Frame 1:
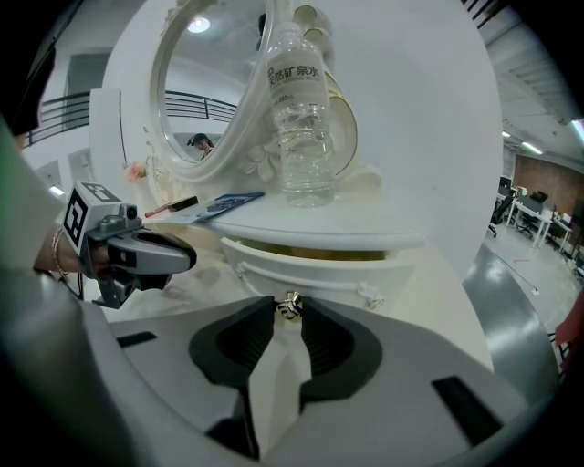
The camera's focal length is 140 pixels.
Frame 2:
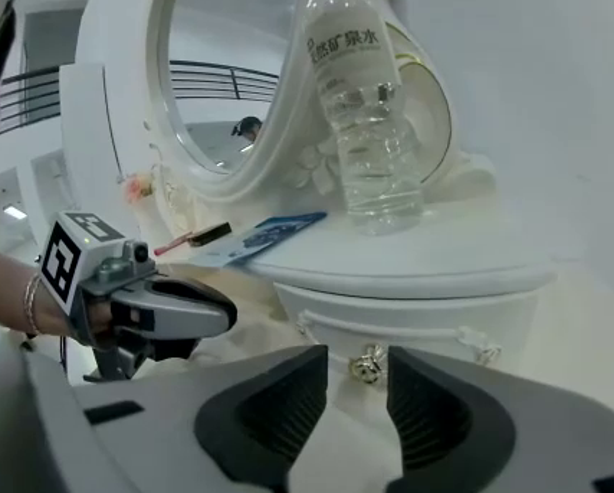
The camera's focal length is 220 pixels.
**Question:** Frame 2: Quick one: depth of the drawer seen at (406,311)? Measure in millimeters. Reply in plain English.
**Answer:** The camera is separated from the drawer seen at (406,311) by 97 millimeters.

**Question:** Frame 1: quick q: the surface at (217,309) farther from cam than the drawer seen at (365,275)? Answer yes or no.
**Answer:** no

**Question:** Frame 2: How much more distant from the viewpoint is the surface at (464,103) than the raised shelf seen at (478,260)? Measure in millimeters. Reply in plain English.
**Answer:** How much farther the surface at (464,103) is than the raised shelf seen at (478,260) from the camera: 73 millimeters.

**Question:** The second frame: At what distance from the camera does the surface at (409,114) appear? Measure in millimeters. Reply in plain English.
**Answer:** The distance from the camera to the surface at (409,114) is 167 millimeters.

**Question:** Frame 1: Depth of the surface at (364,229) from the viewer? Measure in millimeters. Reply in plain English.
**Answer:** Seen from the camera, the surface at (364,229) lies at a depth of 91 millimeters.

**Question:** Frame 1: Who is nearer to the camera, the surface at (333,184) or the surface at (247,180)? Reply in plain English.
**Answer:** Measured from the camera, the closer of the surface at (333,184) and the surface at (247,180) is the surface at (333,184).

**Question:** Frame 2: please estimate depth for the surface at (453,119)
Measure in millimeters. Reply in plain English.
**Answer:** The surface at (453,119) has a depth from the camera of 146 millimeters.

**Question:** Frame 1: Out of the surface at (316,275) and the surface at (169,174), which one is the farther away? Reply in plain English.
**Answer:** Out of the surface at (316,275) and the surface at (169,174), the one further from the camera is the surface at (169,174).

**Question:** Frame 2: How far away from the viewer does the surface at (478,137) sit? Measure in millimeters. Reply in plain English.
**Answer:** Along the camera's viewing axis, the surface at (478,137) is 161 millimeters out.

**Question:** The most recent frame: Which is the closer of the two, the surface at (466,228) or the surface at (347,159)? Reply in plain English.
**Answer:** Between the surface at (466,228) and the surface at (347,159), the one more in the foreground is the surface at (466,228).

